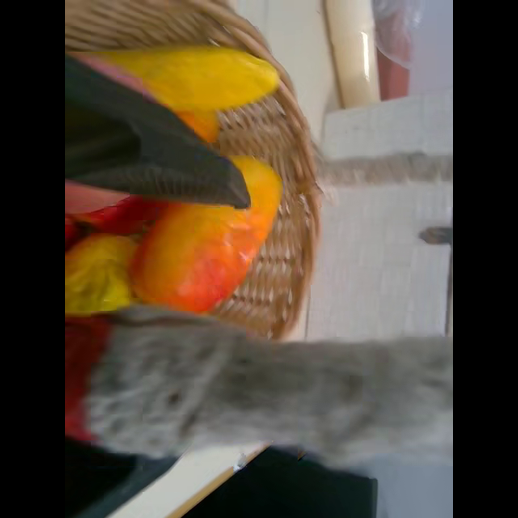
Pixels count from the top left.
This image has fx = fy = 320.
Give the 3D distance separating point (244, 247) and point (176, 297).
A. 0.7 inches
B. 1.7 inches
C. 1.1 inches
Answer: B. 1.7 inches
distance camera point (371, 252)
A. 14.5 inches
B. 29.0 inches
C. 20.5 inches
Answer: A. 14.5 inches
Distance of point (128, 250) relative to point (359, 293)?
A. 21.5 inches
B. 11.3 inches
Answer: B. 11.3 inches
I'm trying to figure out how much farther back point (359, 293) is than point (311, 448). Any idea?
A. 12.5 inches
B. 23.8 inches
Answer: A. 12.5 inches
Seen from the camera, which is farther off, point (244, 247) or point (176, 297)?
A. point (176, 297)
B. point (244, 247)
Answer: B. point (244, 247)
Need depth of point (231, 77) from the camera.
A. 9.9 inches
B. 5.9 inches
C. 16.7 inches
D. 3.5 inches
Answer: B. 5.9 inches
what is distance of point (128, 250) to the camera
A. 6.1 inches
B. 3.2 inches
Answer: A. 6.1 inches
